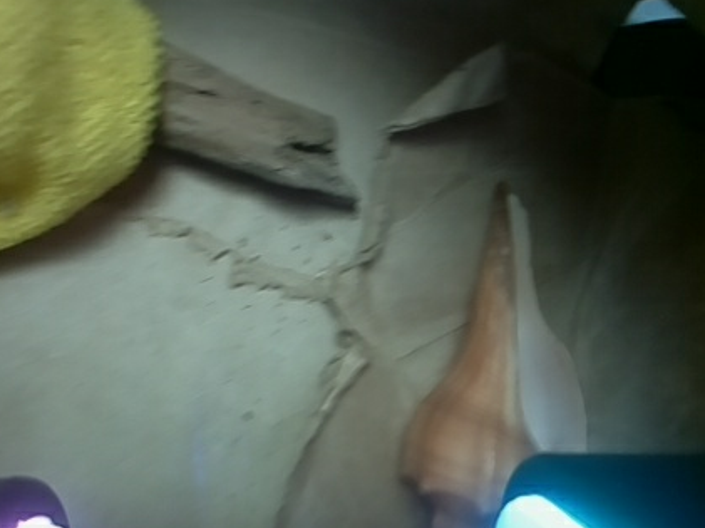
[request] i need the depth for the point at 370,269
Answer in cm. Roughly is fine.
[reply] Roughly 13 centimetres from the viewpoint.
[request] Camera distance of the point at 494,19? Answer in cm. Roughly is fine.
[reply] It's 14 centimetres away.
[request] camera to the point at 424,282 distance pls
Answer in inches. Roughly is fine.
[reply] Somewhere near 5 inches.
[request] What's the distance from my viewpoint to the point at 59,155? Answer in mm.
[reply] 99 millimetres.
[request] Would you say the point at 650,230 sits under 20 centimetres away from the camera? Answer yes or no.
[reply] Yes.
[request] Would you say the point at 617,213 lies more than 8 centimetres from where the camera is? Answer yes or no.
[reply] Yes.
